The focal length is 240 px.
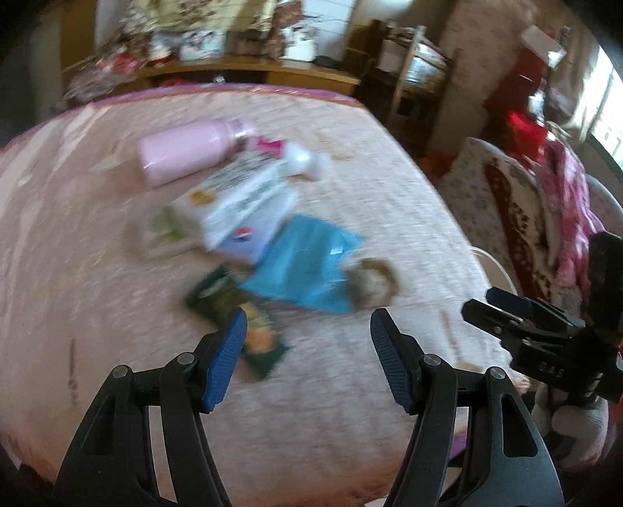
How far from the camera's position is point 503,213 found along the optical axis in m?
0.64

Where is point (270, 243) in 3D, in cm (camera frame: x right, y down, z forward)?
(-3.6, -1.3, 23.4)

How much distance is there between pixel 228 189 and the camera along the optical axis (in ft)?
0.66

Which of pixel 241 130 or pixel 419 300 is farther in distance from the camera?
pixel 241 130

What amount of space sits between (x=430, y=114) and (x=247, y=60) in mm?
1201

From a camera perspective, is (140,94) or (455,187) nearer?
(140,94)

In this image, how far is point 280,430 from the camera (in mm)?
148

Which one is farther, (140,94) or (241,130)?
(140,94)

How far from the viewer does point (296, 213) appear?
28.4cm

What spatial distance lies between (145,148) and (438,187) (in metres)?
1.17

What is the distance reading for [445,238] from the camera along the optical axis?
32.8 cm

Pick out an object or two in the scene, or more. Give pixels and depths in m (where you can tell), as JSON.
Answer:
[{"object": "white box", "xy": [238, 199], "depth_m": 0.202}, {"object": "pink quilted bed", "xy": [78, 242]}, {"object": "pink bottle", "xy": [187, 150], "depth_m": 0.243}, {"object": "crumpled tissue wad", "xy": [374, 283], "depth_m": 0.200}, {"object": "blue wipes pack", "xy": [308, 261], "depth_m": 0.213}, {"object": "dark snack wrapper", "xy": [262, 339], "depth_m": 0.174}]

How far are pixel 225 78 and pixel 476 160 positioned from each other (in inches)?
54.98

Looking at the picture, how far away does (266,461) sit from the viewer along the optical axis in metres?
0.13

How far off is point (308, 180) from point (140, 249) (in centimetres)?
23.5

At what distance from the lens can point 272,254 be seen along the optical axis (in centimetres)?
21.9

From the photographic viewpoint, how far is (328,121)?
1.590ft

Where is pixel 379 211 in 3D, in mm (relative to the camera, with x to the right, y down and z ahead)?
(101, -63, 324)
